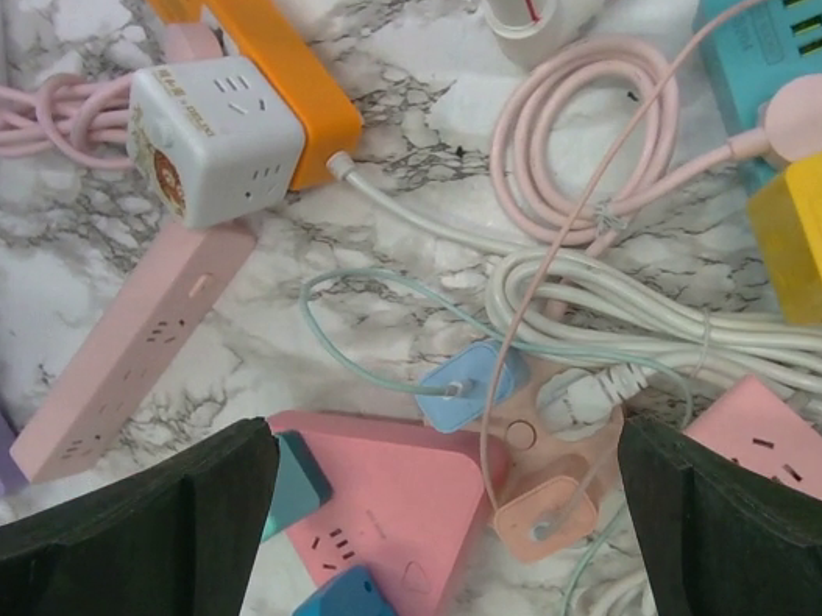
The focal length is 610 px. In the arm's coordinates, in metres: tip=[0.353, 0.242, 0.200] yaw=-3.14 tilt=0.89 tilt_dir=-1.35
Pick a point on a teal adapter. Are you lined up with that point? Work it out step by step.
Teal adapter: at (791, 36)
Going straight down, the gripper lands at: (536, 389)
Error right in the image ≈ 0.109 m
Error up in the image ≈ 0.151 m
Image right, in the arm's axes = (cos(yaw), sin(yaw)) = (cos(-3.14), sin(-3.14)) = (-1.000, -0.002)
Image up, in the arm's axes = (-sin(yaw), cos(yaw)) = (0.002, -1.000)
Move = error right × image right + error up × image up = 0.109 × (-1.000, -0.002) + 0.151 × (0.002, -1.000) = (-0.109, -0.151) m
Target = tip + move = (0.353, 0.242) + (-0.109, -0.151) = (0.244, 0.091) m
Distance to move = √((-0.109)² + (-0.151)²) = 0.186 m
Lined up (within 0.02 m)? 0.186 ≥ 0.02, so no
